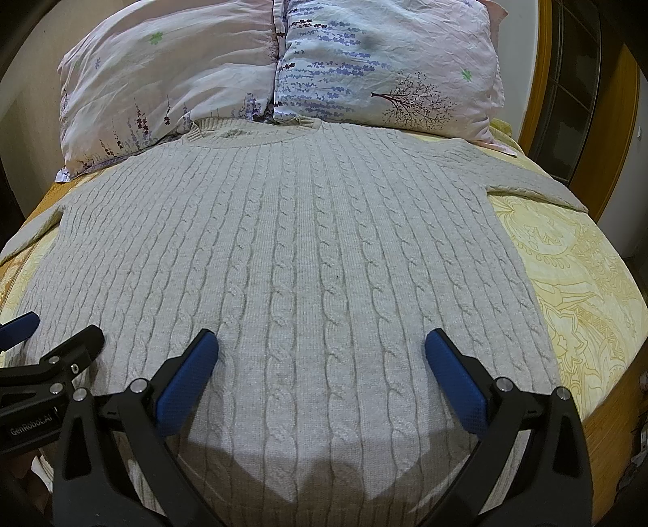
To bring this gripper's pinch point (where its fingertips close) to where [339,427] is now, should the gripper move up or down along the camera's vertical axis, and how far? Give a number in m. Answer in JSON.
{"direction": "down", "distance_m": 0.022}

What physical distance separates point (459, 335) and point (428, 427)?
0.046 meters

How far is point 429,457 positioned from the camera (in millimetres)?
65

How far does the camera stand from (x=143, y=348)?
0.290ft

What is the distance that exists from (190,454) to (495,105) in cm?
64.2

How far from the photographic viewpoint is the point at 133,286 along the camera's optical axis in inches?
4.45

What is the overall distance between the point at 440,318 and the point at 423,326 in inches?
0.42

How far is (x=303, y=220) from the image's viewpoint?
156mm

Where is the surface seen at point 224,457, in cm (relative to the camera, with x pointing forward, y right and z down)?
(6.4, -3.6, 7.0)

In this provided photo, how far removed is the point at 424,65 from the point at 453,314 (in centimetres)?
39.5

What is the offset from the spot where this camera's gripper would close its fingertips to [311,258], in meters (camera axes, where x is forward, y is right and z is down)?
(0.004, -0.007, -0.040)

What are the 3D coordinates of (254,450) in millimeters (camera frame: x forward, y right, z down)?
(67, -24, 66)

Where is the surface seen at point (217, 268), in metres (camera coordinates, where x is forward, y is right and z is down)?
(0.126, -0.057, 0.003)

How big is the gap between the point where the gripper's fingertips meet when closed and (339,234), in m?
0.058

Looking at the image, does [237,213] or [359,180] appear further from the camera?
[359,180]

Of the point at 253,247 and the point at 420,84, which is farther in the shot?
the point at 420,84

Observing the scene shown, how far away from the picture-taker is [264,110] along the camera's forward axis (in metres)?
0.352

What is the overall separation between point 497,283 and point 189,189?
24.0 centimetres

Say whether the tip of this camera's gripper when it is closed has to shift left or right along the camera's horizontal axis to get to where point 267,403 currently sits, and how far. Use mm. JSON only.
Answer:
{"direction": "left", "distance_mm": 22}

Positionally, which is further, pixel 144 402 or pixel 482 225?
pixel 482 225

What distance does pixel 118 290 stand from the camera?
0.110m

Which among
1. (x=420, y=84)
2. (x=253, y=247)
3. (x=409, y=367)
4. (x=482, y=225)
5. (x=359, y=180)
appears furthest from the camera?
(x=420, y=84)

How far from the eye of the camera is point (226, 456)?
0.212ft

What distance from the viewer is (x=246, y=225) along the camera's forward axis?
0.152 m

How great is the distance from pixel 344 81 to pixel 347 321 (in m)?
0.365

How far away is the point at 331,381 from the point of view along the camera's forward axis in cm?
8.7

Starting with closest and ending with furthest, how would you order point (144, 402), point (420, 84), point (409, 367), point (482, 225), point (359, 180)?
point (144, 402)
point (409, 367)
point (482, 225)
point (359, 180)
point (420, 84)
